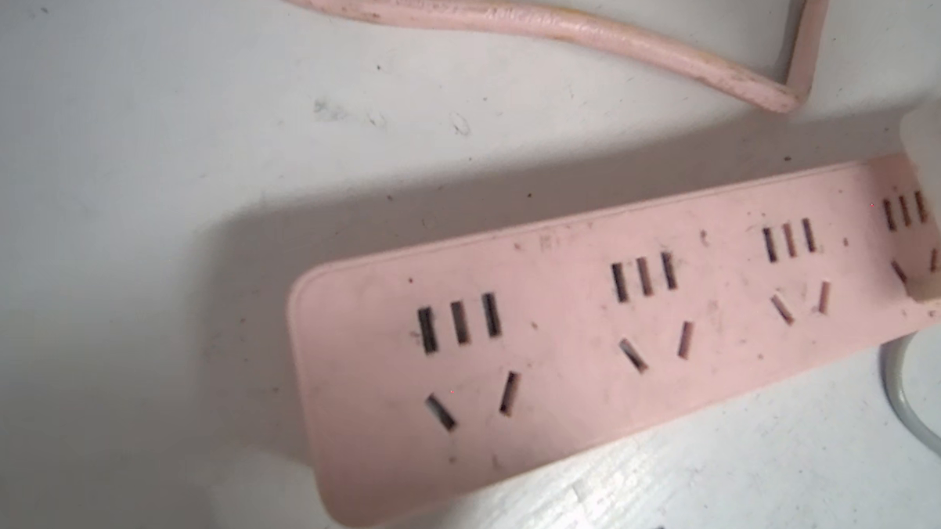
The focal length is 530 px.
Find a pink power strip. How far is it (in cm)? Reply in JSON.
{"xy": [494, 351], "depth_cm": 9.9}
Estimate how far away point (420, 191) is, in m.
0.124
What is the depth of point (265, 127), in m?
0.115
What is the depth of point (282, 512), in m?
0.111
